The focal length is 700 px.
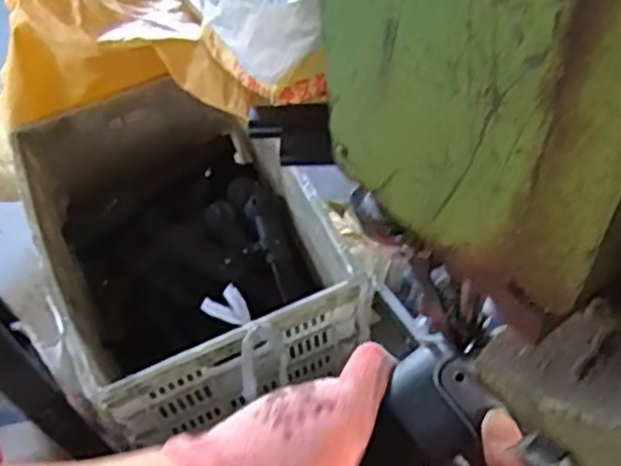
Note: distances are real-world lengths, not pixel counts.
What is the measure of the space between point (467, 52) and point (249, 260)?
51.38 inches

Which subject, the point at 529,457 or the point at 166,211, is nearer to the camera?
the point at 529,457

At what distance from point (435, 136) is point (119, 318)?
4.435ft

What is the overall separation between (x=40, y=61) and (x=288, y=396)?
117.1cm

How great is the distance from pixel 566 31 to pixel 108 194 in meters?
1.49

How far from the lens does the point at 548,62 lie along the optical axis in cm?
13.0

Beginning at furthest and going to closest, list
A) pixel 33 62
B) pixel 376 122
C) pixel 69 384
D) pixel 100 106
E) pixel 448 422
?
pixel 100 106, pixel 33 62, pixel 69 384, pixel 448 422, pixel 376 122

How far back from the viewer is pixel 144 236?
150.3cm

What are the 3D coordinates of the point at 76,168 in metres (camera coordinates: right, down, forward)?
(-0.506, -0.138, 1.528)

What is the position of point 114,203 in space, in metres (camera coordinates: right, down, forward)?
(-0.422, -0.064, 1.519)

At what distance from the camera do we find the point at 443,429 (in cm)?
34.7

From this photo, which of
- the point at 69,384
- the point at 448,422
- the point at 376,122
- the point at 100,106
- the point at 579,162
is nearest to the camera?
the point at 579,162

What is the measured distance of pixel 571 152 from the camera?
138mm

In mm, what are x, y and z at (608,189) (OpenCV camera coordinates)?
(59, -9, 135)

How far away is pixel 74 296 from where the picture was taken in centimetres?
125.2

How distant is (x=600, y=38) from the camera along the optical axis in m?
0.12

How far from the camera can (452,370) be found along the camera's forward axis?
0.35 metres

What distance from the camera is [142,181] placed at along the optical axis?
155.2cm

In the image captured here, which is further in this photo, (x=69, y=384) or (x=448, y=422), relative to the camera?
(x=69, y=384)

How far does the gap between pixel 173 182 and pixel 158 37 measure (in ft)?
1.16

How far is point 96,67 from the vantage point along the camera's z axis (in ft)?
4.33

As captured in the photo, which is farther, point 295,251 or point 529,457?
point 295,251

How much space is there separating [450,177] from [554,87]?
5.3cm
